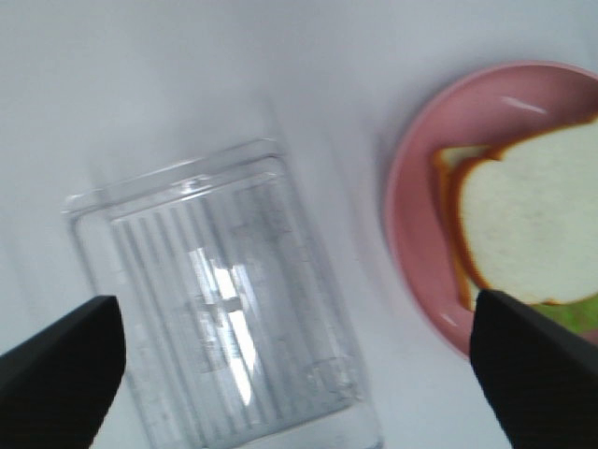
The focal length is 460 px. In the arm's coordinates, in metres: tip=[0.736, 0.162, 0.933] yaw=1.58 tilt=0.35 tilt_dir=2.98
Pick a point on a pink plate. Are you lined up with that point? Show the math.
Pink plate: pixel (507, 102)
Where the gripper would land: (273, 243)
Offset right in the image ≈ 0.159 m
Offset up in the image ≈ 0.100 m
Image right, in the arm's axes = (cos(yaw), sin(yaw)) = (cos(1.58), sin(1.58)) = (-0.009, 1.000)
Image up, in the arm's axes = (-sin(yaw), cos(yaw)) = (-1.000, -0.009)
Move = offset right × image right + offset up × image up = 0.159 × (-0.009, 1.000) + 0.100 × (-1.000, -0.009) = (-0.101, 0.158) m
Target = tip + move = (0.736, 0.162) + (-0.101, 0.158) = (0.635, 0.320) m
Length of the move = √((-0.101)² + 0.158²) = 0.188 m
Lined up (within 0.02 m)? 0.188 ≥ 0.02, so no
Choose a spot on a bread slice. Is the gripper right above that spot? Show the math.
Bread slice: pixel (519, 208)
Where the gripper would land: (273, 243)
Offset right in the image ≈ 0.160 m
Offset up in the image ≈ 0.028 m
Image right, in the arm's axes = (cos(yaw), sin(yaw)) = (cos(1.58), sin(1.58)) = (-0.009, 1.000)
Image up, in the arm's axes = (-sin(yaw), cos(yaw)) = (-1.000, -0.009)
Move = offset right × image right + offset up × image up = 0.160 × (-0.009, 1.000) + 0.028 × (-1.000, -0.009) = (-0.029, 0.160) m
Target = tip + move = (0.736, 0.162) + (-0.029, 0.160) = (0.707, 0.322) m
Length of the move = √((-0.029)² + 0.160²) = 0.163 m
Lined up (within 0.02 m)? 0.163 ≥ 0.02, so no
